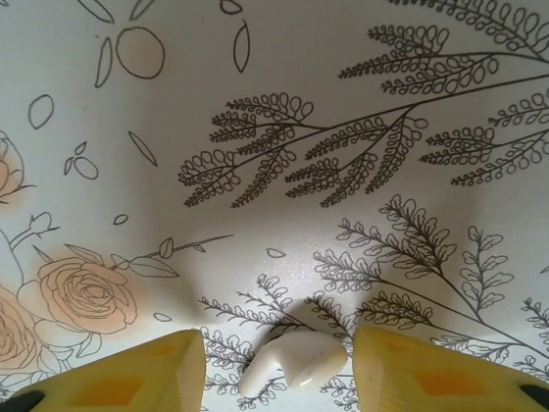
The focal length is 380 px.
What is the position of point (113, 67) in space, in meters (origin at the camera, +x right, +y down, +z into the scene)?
(-0.030, -0.026, 0.071)

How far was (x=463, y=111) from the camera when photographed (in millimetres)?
67

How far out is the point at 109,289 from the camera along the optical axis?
9.8 cm

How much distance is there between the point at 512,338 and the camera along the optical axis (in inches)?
3.56

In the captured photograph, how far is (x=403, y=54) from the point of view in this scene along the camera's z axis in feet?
0.21

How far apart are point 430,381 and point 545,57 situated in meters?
0.06

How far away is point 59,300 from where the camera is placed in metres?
0.10

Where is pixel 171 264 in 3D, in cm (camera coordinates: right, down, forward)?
(-2.5, 1.4, 9.2)

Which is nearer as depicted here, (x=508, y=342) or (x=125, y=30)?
(x=125, y=30)

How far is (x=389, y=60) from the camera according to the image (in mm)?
65

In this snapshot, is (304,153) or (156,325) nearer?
(304,153)

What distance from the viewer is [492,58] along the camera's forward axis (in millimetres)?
63

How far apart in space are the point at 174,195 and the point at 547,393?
0.249 ft

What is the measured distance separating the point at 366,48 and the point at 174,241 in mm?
57

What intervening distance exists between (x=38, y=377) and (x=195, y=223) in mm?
83

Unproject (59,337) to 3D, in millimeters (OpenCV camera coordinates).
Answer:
(-62, 38, 110)

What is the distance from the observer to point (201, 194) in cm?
8.2

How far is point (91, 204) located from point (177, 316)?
0.04 meters

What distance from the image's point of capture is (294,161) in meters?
0.08

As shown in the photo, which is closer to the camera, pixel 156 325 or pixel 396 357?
pixel 396 357

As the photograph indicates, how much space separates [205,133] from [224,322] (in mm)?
50
